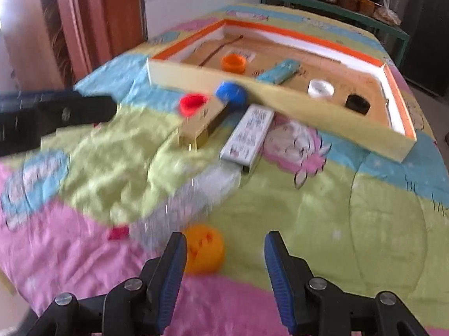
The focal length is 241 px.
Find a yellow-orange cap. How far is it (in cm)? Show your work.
Location: (204, 249)
Edges: (203, 224), (205, 275)
Apparent span = √((205 - 203)² + (275 - 224)²) = 51 px
Real span ≈ 3.0 cm
Depth = focal length × real span / apparent span = 241 × 3.0 / 51 = 14.2 cm
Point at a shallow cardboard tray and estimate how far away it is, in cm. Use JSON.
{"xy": [402, 138], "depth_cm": 18.2}
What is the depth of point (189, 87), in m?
0.245
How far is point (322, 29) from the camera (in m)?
0.510
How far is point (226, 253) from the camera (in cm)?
14.2
